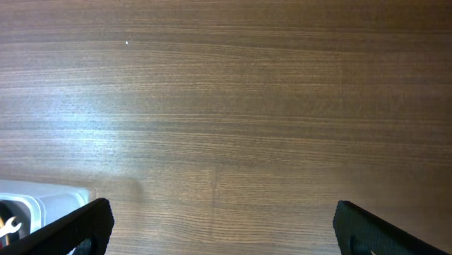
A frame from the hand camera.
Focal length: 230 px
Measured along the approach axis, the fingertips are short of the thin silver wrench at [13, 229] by 15.3 cm.
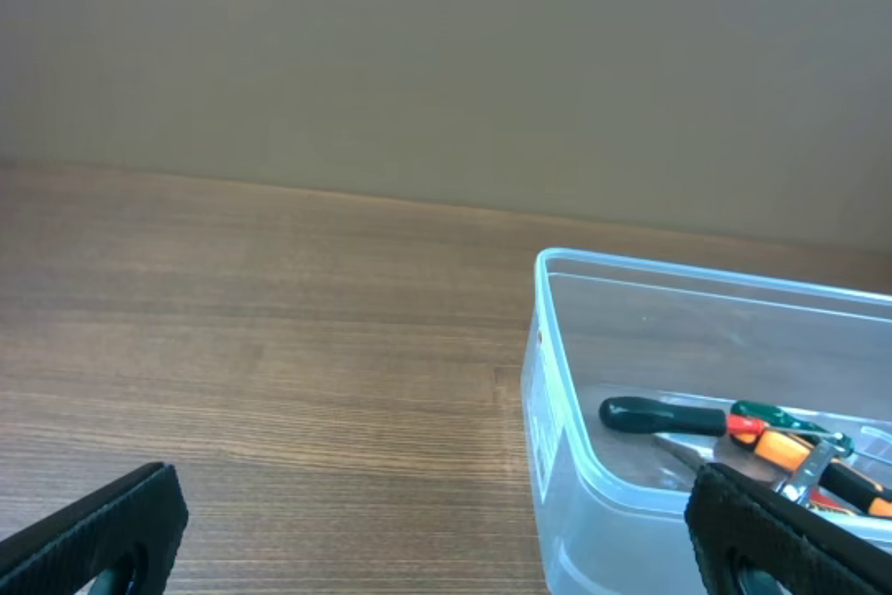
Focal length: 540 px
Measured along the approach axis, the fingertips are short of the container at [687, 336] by 23.9 cm.
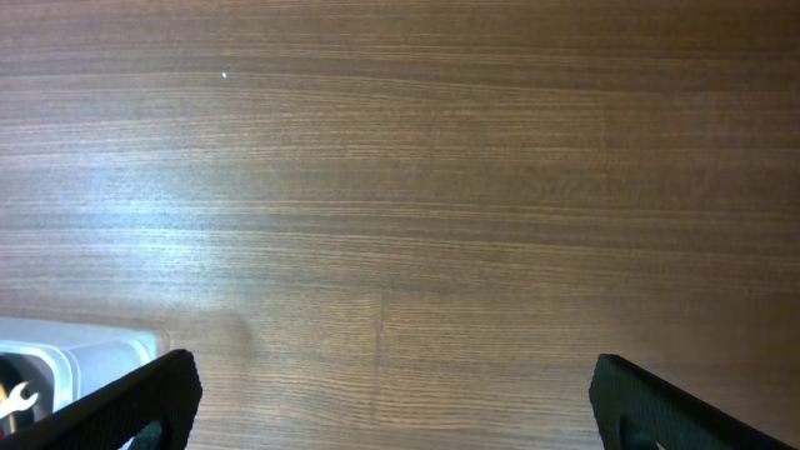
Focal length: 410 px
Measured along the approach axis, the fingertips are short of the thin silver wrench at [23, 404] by 15.3 cm.
